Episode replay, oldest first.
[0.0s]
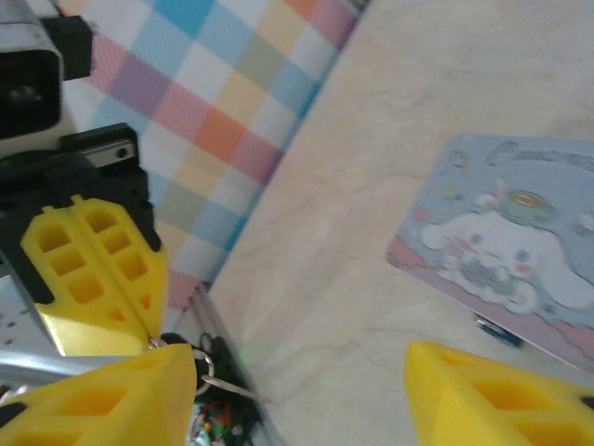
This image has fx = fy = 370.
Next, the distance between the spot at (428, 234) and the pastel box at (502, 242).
About 6 centimetres.
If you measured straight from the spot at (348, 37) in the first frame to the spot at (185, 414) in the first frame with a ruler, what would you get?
About 91 centimetres.
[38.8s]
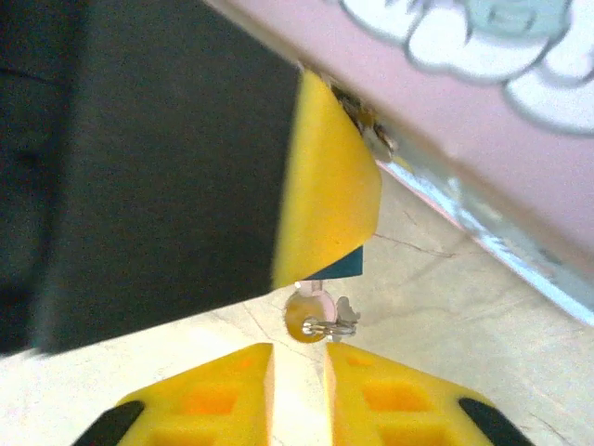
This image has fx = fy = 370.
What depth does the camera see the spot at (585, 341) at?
About 11 centimetres.
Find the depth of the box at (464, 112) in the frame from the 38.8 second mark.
About 6 centimetres.
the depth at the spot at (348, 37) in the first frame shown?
About 85 centimetres.
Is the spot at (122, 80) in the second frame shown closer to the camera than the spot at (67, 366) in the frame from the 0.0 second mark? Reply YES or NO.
YES.
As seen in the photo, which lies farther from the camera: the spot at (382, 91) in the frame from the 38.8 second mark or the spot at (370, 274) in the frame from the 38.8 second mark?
The spot at (370, 274) in the frame from the 38.8 second mark.
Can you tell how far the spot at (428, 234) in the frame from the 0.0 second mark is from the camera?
About 30 centimetres.
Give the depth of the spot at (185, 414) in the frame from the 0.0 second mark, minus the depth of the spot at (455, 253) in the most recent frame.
-3 centimetres.
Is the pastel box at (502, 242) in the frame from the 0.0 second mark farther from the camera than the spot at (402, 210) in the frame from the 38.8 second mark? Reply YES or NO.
YES.
